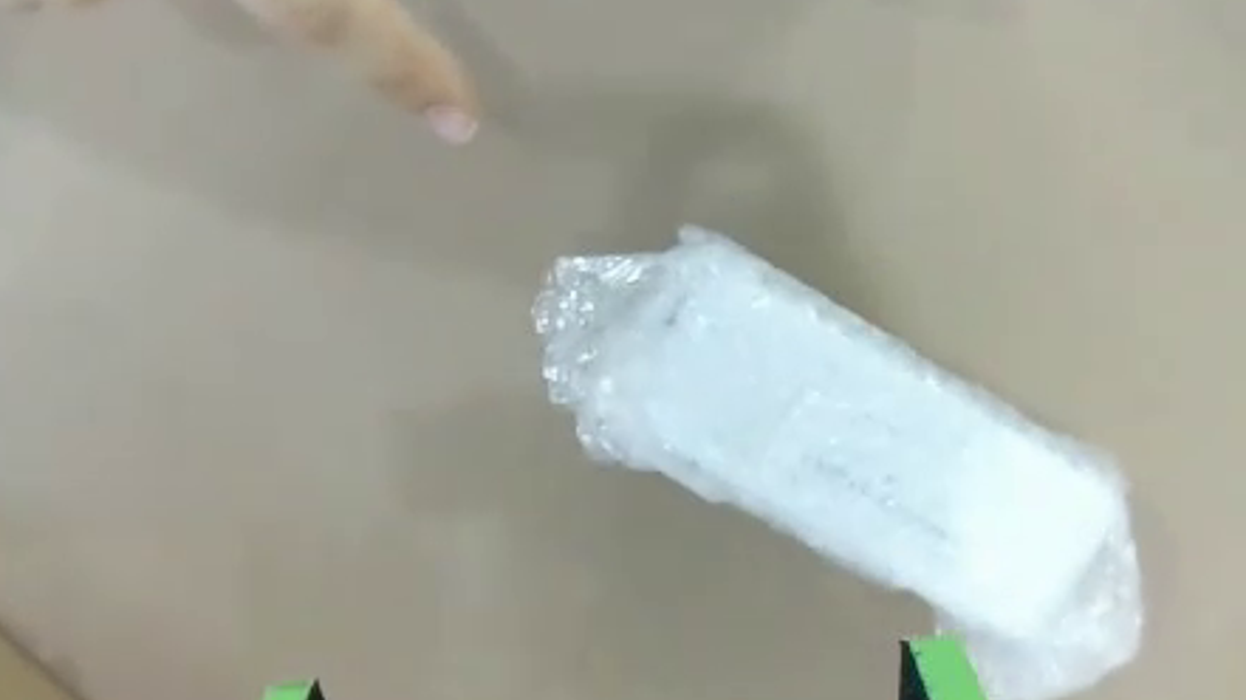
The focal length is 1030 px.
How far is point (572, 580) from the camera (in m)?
0.344
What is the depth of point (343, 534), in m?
0.348
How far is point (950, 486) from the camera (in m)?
0.253
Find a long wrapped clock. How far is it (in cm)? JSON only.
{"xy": [846, 475], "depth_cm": 25.5}
